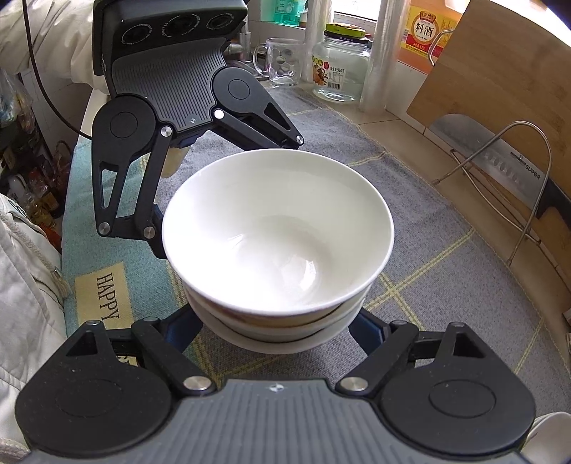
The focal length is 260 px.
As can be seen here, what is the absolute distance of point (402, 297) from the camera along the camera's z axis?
0.649 feet

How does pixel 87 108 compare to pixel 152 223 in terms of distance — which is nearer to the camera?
pixel 152 223

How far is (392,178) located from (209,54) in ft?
0.778

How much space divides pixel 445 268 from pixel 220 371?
216 millimetres

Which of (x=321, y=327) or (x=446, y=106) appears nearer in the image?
(x=321, y=327)

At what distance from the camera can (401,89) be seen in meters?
0.380

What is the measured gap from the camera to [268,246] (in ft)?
0.507

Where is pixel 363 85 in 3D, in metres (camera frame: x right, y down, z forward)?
(0.158, -0.288, 0.400)

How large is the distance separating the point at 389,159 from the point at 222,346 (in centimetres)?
29.0

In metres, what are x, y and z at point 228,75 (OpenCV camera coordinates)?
(-0.034, -0.120, 0.159)

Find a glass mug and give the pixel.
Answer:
[282, 61]

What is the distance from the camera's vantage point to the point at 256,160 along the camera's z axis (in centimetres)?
15.0

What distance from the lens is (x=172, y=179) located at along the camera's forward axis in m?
0.266

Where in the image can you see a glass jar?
[341,64]

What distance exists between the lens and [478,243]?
239 millimetres

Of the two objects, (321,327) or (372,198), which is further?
(372,198)

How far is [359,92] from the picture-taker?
0.410 meters

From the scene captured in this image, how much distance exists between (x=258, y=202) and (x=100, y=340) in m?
0.114

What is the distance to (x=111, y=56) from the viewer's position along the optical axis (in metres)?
0.101
